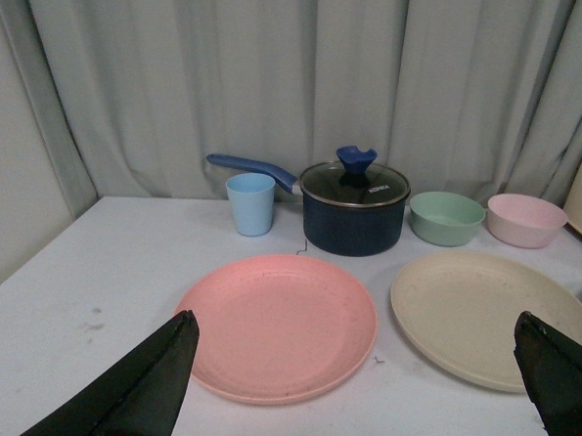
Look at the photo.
Am I, at my fingertips, closer than 20 cm to the beige plate at (457, 300)?

no

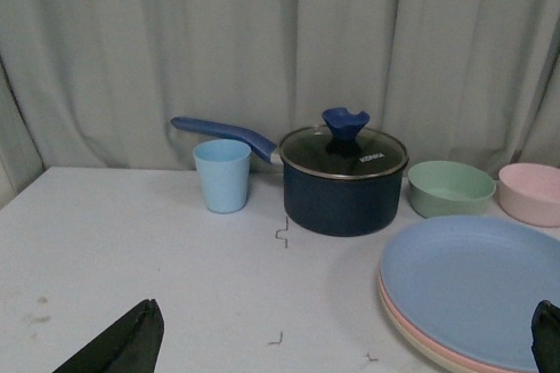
Am I, at my fingertips, closer than 28 cm to the blue plate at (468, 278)?

no

